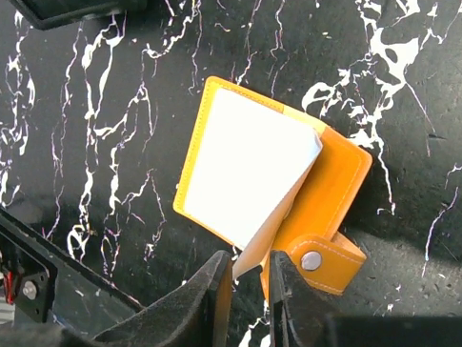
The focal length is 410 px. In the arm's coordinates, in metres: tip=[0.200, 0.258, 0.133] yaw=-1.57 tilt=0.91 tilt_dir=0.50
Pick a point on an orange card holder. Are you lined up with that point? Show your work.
Orange card holder: at (341, 182)
Spot straight below the gripper: (321, 234)
Offset right in the picture ≈ 0.009 m
Offset up in the picture ≈ 0.026 m
Picture right, in the arm's axes = (cos(yaw), sin(yaw)) = (cos(-1.57), sin(-1.57)) = (0.001, -1.000)
Picture up, in the arm's axes = (-sin(yaw), cos(yaw)) = (1.000, 0.001)
Move = offset right * picture right + offset up * picture up = 0.009 * (0.001, -1.000) + 0.026 * (1.000, 0.001) = (0.026, -0.009) m
Goal = tip + move = (0.200, 0.258) + (0.026, -0.009) = (0.226, 0.249) m
Length of the move = sqrt(0.026^2 + (-0.009)^2) = 0.028 m
Lined up (within 0.02 m)? 0.028 >= 0.02, so no
